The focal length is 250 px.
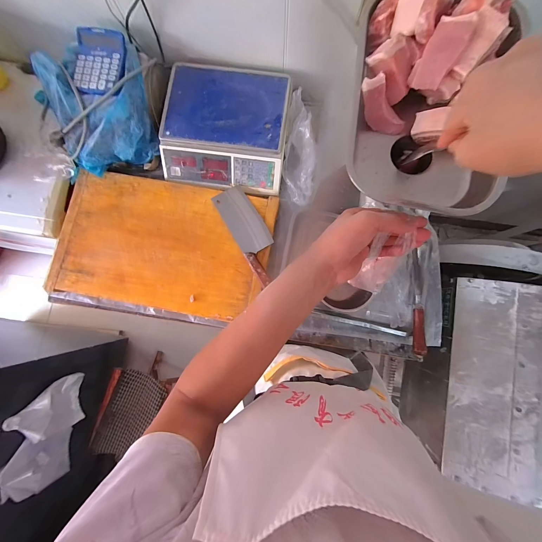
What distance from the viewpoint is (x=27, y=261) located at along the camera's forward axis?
187.7 centimetres

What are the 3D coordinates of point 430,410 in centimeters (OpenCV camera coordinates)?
(47.4, 41.7, 73.7)

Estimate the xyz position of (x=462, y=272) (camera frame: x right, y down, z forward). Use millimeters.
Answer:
(756, 8, 975)

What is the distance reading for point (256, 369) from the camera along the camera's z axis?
0.332 m

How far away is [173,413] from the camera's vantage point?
0.963 ft

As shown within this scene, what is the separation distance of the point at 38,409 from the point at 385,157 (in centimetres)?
126.4

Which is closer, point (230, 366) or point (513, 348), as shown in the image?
point (230, 366)

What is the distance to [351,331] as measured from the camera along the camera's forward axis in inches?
27.03

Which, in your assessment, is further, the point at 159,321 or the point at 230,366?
the point at 159,321

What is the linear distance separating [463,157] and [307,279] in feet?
0.598

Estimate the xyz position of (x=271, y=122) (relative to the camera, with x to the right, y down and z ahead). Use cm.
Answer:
(0.2, -39.4, 65.6)

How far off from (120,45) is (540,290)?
4.041ft

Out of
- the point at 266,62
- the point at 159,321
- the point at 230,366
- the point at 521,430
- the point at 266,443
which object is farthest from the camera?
the point at 159,321

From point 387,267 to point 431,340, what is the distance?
0.374m

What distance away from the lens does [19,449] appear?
838 millimetres

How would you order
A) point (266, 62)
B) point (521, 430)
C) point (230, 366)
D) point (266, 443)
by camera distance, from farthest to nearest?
point (266, 62)
point (521, 430)
point (230, 366)
point (266, 443)

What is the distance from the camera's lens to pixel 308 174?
2.252ft

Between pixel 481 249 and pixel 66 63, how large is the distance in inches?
50.56

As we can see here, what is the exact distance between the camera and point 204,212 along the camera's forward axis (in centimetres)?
70.1

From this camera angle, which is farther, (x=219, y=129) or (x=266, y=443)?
(x=219, y=129)

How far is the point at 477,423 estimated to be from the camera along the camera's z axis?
0.630 metres

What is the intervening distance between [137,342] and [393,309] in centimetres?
149.4

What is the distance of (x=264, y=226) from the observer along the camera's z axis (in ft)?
2.208
